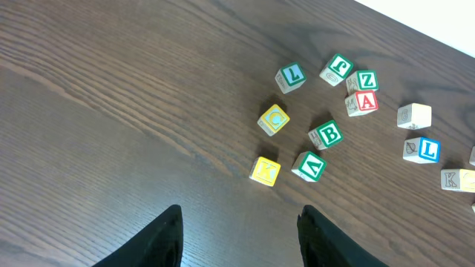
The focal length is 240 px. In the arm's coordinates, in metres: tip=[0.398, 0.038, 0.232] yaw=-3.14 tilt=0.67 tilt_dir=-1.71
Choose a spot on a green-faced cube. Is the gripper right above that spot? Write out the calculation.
Green-faced cube: pixel (291, 78)
Where the gripper would land: (218, 193)
Gap right in the picture ≈ 0.094 m
Gap up in the picture ≈ 0.158 m
Picture right, in the arm's axes = (cos(yaw), sin(yaw)) = (cos(-3.14), sin(-3.14)) = (-1.000, -0.002)
Picture up, in the arm's axes = (-sin(yaw), cos(yaw)) = (0.002, -1.000)
Move = gap right × picture right + gap up × picture up = 0.094 × (-1.000, -0.002) + 0.158 × (0.002, -1.000) = (-0.094, -0.158) m
Target = tip + move = (0.398, 0.038) + (-0.094, -0.158) = (0.304, -0.120) m
Distance to move = √((-0.094)² + (-0.158)²) = 0.184 m
Lined up (within 0.02 m)? 0.184 ≥ 0.02, so no
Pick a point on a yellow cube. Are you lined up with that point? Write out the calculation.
Yellow cube: pixel (266, 167)
Where the gripper would land: (218, 193)
Gap right in the picture ≈ 0.058 m
Gap up in the picture ≈ 0.034 m
Picture right, in the arm's axes = (cos(yaw), sin(yaw)) = (cos(-3.14), sin(-3.14)) = (-1.000, -0.002)
Picture up, in the arm's axes = (-sin(yaw), cos(yaw)) = (0.002, -1.000)
Move = gap right × picture right + gap up × picture up = 0.058 × (-1.000, -0.002) + 0.034 × (0.002, -1.000) = (-0.058, -0.034) m
Target = tip + move = (0.398, 0.038) + (-0.058, -0.034) = (0.340, 0.004) m
Distance to move = √((-0.058)² + (-0.034)²) = 0.067 m
Lined up (within 0.02 m)? 0.067 ≥ 0.02, so no
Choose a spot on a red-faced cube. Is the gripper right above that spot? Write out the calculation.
Red-faced cube: pixel (361, 101)
Where the gripper would land: (218, 193)
Gap right in the picture ≈ 0.196 m
Gap up in the picture ≈ 0.130 m
Picture right, in the arm's axes = (cos(yaw), sin(yaw)) = (cos(-3.14), sin(-3.14)) = (-1.000, -0.002)
Picture up, in the arm's axes = (-sin(yaw), cos(yaw)) = (0.002, -1.000)
Move = gap right × picture right + gap up × picture up = 0.196 × (-1.000, -0.002) + 0.130 × (0.002, -1.000) = (-0.196, -0.130) m
Target = tip + move = (0.398, 0.038) + (-0.196, -0.130) = (0.202, -0.092) m
Distance to move = √((-0.196)² + (-0.130)²) = 0.235 m
Lined up (within 0.02 m)? 0.235 ≥ 0.02, so no
